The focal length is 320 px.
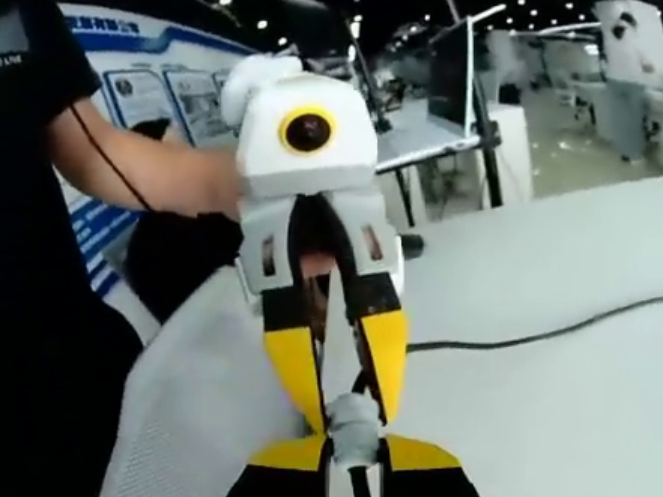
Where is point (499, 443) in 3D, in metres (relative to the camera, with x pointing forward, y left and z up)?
(0.212, -0.149, -0.169)

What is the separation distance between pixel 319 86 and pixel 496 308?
0.34m

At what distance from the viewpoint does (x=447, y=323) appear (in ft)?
1.21

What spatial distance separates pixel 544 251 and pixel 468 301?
17.0 centimetres

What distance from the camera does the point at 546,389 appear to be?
237 millimetres

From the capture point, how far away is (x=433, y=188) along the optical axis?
8.438 ft

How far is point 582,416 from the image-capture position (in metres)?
0.19

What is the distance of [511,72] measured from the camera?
379.6cm

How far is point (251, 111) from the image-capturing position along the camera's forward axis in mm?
133

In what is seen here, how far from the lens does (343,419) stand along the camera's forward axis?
108 mm

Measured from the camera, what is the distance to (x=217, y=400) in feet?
0.91

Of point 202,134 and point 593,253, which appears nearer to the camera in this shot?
point 593,253

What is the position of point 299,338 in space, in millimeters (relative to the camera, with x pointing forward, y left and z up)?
(128, 13, -37)

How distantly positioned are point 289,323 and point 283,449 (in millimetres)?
58

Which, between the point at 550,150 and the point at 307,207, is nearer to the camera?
the point at 307,207

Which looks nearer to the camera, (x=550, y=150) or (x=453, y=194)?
(x=453, y=194)

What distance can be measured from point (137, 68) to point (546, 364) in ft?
8.74
